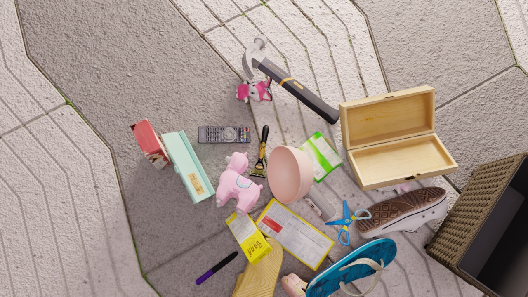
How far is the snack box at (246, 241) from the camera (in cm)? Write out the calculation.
Edge pixels: (231, 213), (262, 258)
Actual size across the view ≈ 13.6 cm
Apparent size = √((262 − 231)² + (258 − 213)²) = 55 px
Focal length ≈ 380 px
Distance from the camera = focal length × actual size ÷ apparent size = 380 × 13.6 ÷ 55 = 94.0 cm
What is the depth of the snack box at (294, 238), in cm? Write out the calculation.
Edge pixels: (262, 210), (326, 256)
Actual size across the view ≈ 20.6 cm
Apparent size = √((326 − 262)² + (256 − 210)²) = 79 px
Distance from the camera = focal length × actual size ÷ apparent size = 380 × 20.6 ÷ 79 = 99.1 cm
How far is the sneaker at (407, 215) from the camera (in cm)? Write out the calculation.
Edge pixels: (357, 230), (446, 197)
Actual size across the view ≈ 25.1 cm
Apparent size = √((446 − 357)² + (230 − 197)²) = 95 px
Distance from the camera = focal length × actual size ÷ apparent size = 380 × 25.1 ÷ 95 = 100.4 cm
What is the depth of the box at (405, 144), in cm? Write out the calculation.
Edge pixels: (342, 143), (434, 123)
Actual size across the view ≈ 24.8 cm
Apparent size = √((434 − 342)² + (143 − 123)²) = 94 px
Distance from the camera = focal length × actual size ÷ apparent size = 380 × 24.8 ÷ 94 = 100.3 cm
